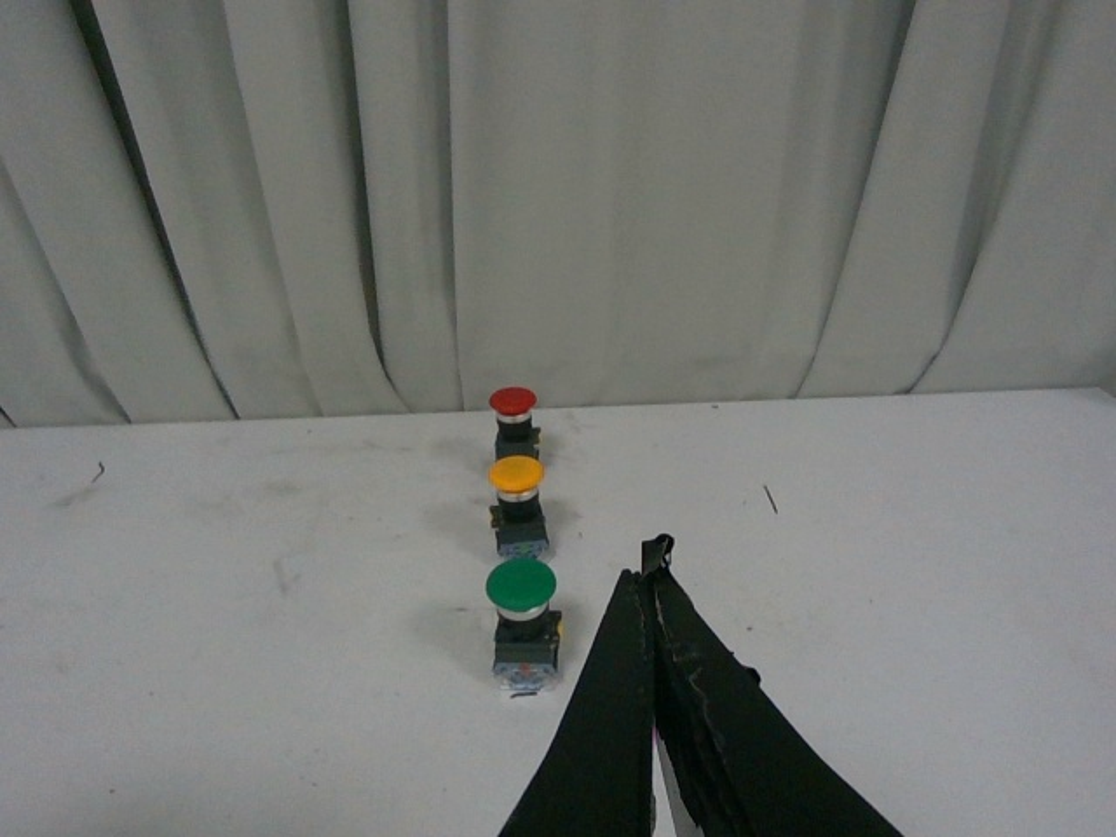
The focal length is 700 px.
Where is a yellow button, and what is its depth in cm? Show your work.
Location: (517, 475)
Endpoints: (489, 474), (543, 474)
Size in the image = 543 - 489 = 54 px
Real size ≈ 3.7 cm
Distance = focal length · real size / size in the image = 700 · 3.7 / 54 = 48.0 cm
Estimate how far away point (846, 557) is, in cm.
50.8
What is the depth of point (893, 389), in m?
0.708
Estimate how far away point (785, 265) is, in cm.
61.6
